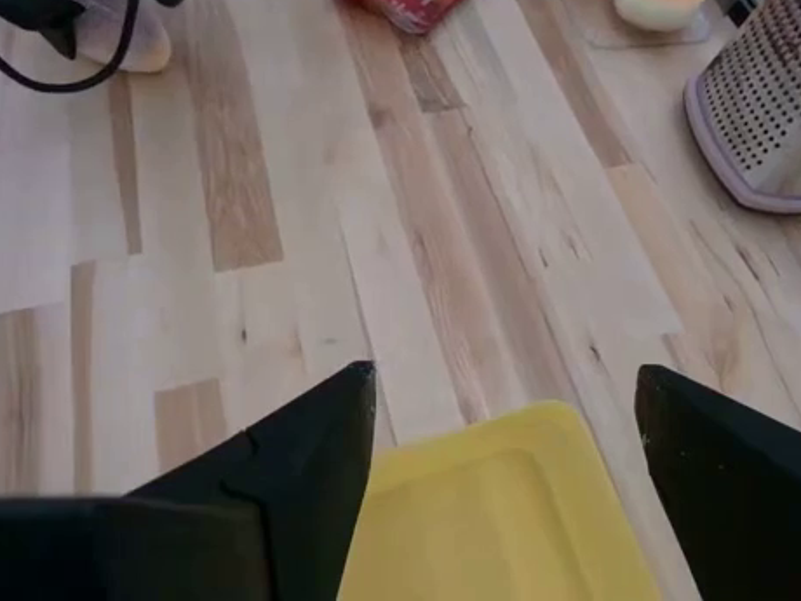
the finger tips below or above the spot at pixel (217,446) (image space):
above
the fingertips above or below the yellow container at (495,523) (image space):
above
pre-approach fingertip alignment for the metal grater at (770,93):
right by 22 cm, up by 5 cm
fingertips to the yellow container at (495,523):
25 cm
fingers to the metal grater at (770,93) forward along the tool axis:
35 cm
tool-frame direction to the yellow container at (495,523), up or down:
down
